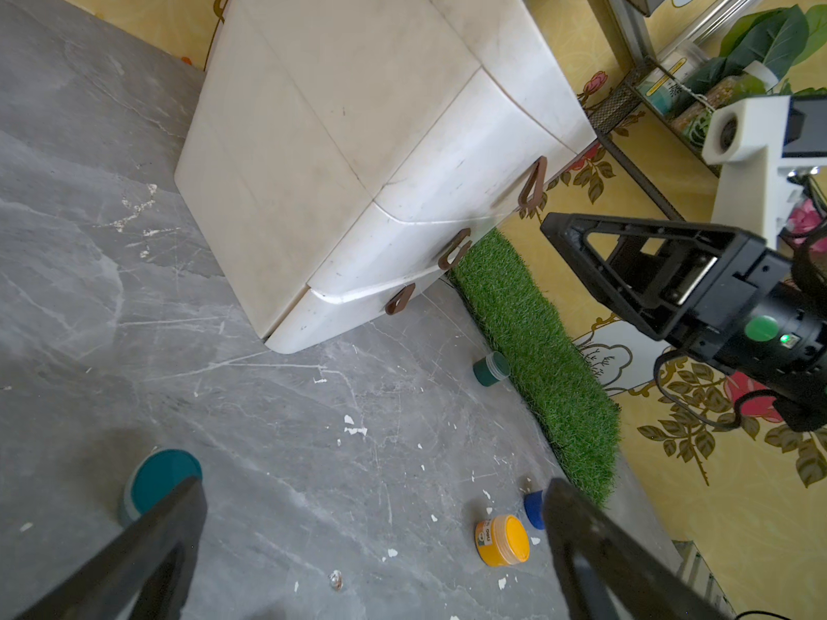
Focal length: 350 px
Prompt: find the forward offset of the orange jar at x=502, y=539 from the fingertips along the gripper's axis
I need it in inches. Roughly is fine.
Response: Around 4 inches forward.

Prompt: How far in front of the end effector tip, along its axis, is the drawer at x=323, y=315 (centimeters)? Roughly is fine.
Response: About 16 centimeters.

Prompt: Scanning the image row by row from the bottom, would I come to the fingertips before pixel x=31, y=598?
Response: No.

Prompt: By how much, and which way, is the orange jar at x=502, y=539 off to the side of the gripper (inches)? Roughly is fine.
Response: About 4 inches right.

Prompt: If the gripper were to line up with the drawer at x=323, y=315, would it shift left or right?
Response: I'm going with left.

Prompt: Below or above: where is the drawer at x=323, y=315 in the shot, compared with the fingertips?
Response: In the shot, the drawer at x=323, y=315 is above the fingertips.

